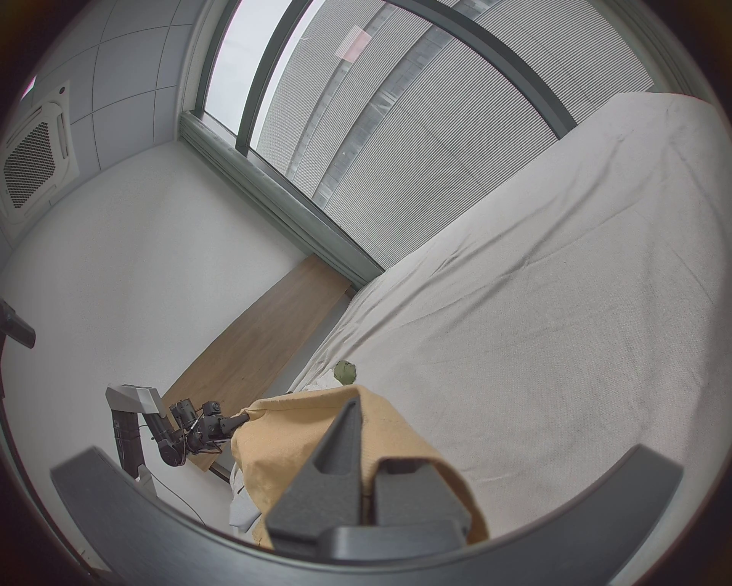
How far does point (452, 443) lie from the point of view of this shot (centimeters)?
=> It's 18.3 cm away.
From the camera's point of view, is point (533, 352) more than 30 cm away? (yes/no)
=> No.
distance camera point (307, 173)
Use centimeters.
=> Approximately 124.9 cm.
which of point (506, 193) and point (380, 374) does the camera see from farther away
=> It would be point (506, 193).
depth from camera for point (493, 311)
Use centimeters.
=> About 28.7 cm.
